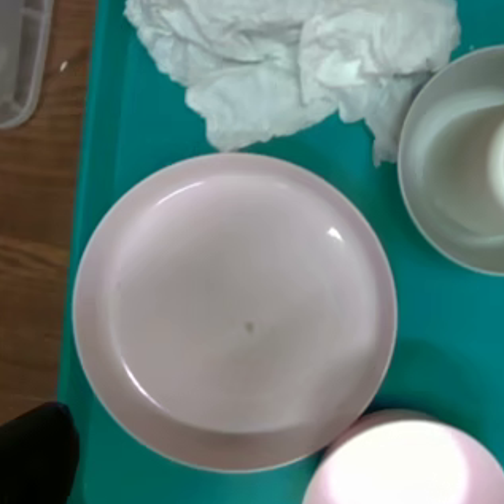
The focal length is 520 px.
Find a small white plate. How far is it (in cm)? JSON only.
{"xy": [234, 290], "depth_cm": 31.1}
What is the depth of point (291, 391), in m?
0.32
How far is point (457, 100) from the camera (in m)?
0.28
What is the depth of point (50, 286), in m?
0.32
